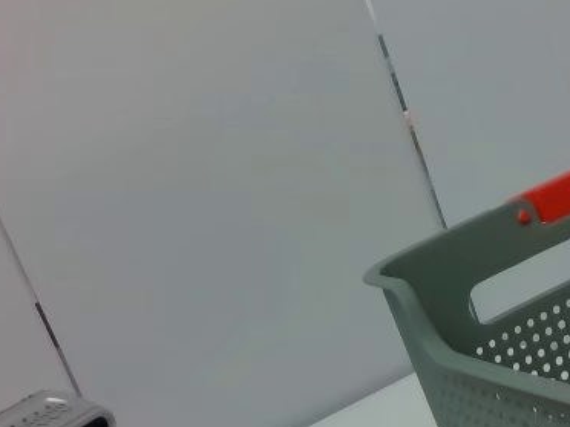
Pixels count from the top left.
Compute the norm of the vector from the spot at pixel (x=201, y=423) to the spot at pixel (x=438, y=208).
[A] 17 cm [B] 31 cm
Answer:
[B]
For the log: distance between the spot at pixel (x=550, y=392) and the spot at pixel (x=503, y=42)?
[A] 27 cm [B] 48 cm [C] 83 cm
Answer:
[B]
Estimate the real-world distance between the spot at pixel (x=322, y=265) and the spot at pixel (x=80, y=159).
[A] 24 cm [B] 17 cm
Answer:
[A]
Estimate the camera's range to the spot at pixel (x=518, y=198).
[A] 40 cm [B] 57 cm
Answer:
[B]
Tell me how far into the scene the spot at pixel (x=80, y=159) sits, measured from the camera.
[A] 84 cm [B] 56 cm
Answer:
[A]
